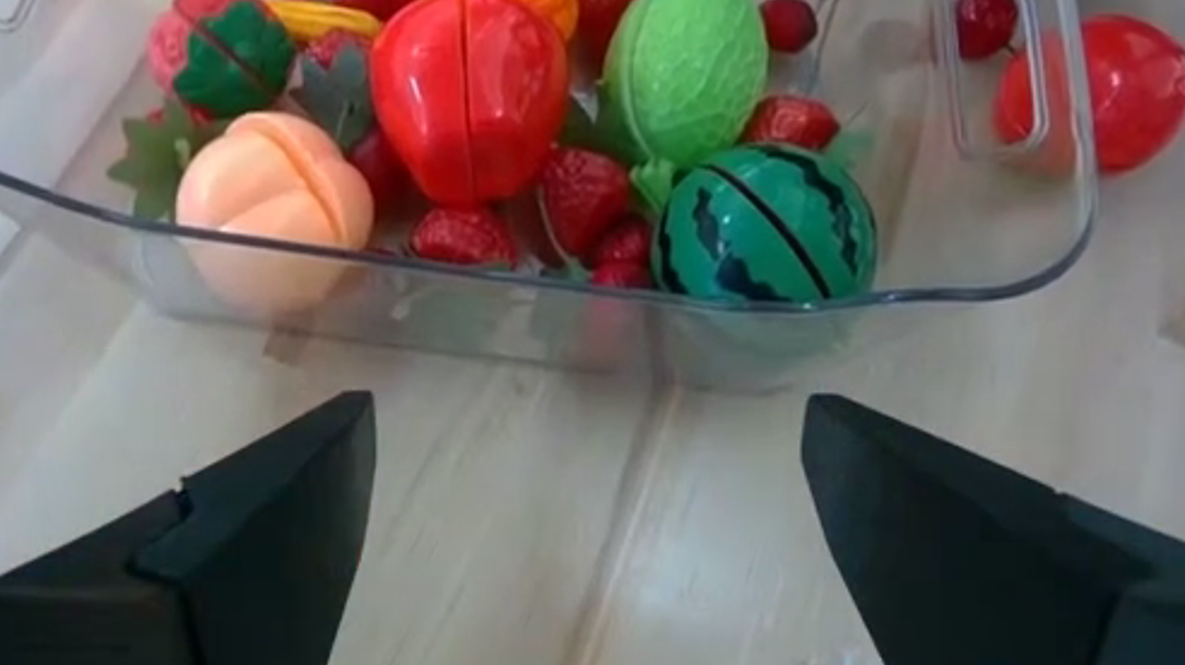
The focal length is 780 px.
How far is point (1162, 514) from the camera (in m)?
0.232
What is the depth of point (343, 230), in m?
0.214
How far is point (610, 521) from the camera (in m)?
0.226
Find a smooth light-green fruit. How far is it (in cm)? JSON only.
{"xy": [685, 85], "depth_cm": 23.2}
